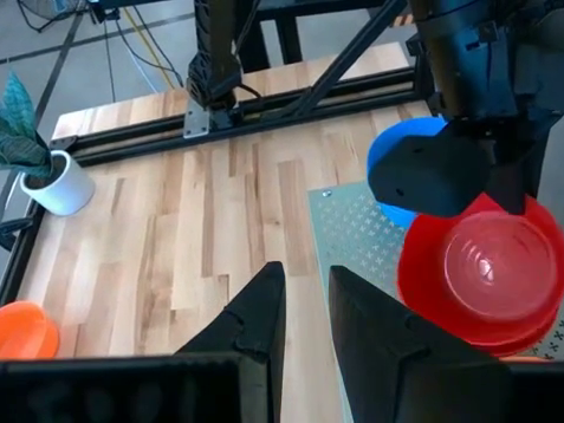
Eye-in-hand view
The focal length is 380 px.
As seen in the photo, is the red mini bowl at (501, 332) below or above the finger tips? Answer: below
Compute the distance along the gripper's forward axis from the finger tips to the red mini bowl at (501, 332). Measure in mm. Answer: 139 millimetres
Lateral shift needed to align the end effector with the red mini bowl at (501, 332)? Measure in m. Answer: right: 0.158 metres
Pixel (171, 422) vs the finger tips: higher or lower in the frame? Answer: lower
